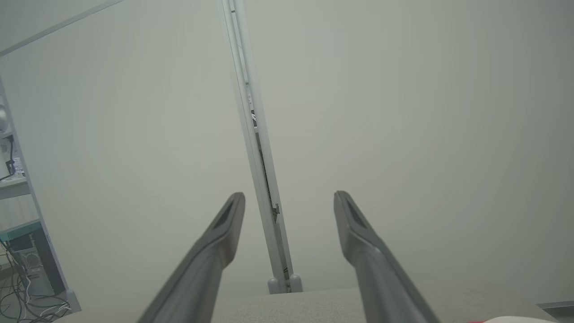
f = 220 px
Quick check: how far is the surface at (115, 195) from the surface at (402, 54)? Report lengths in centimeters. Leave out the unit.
105.0
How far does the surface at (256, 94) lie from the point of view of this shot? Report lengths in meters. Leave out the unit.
0.674
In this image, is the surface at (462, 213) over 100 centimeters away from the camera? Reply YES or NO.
NO
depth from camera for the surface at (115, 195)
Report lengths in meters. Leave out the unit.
0.796
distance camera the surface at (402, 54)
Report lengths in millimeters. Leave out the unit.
593
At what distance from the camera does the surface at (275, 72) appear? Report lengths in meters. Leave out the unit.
0.657
